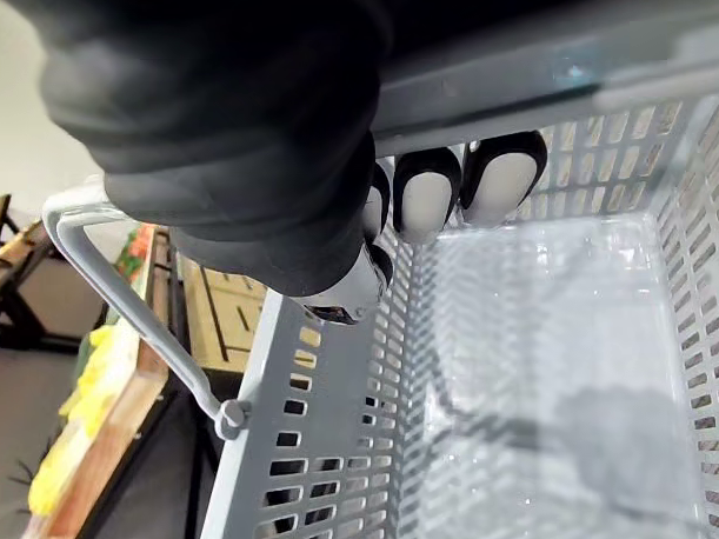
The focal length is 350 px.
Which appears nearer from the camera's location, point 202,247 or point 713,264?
point 202,247

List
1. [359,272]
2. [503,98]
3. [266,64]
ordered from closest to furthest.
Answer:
[266,64], [503,98], [359,272]

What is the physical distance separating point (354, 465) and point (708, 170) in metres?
0.288

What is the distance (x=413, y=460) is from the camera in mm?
296

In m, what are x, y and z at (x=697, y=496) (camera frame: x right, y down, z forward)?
(0.212, 0.142, 0.215)

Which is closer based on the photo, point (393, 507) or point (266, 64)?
point (266, 64)

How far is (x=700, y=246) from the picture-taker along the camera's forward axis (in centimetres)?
22.3

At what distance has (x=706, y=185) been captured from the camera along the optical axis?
0.707 feet

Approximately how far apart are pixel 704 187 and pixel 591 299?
10.4 centimetres

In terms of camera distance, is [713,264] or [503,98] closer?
[503,98]

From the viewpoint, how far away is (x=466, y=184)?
0.100m

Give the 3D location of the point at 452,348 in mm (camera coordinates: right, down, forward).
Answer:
(83, 71, 318)

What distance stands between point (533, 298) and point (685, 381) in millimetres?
111

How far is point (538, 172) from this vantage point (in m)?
0.092

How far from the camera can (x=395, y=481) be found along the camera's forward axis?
0.935 feet

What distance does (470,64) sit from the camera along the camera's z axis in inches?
2.52

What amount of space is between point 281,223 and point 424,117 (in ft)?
0.122

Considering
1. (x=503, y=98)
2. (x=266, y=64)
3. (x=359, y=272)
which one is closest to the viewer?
(x=266, y=64)

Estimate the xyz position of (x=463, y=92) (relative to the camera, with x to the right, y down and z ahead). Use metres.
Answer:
(0.020, -0.034, 0.069)

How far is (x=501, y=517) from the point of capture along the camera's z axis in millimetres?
257

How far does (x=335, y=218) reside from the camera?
7.0 centimetres

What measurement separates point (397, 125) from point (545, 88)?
28 mm

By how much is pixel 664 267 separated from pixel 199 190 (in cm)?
33.3
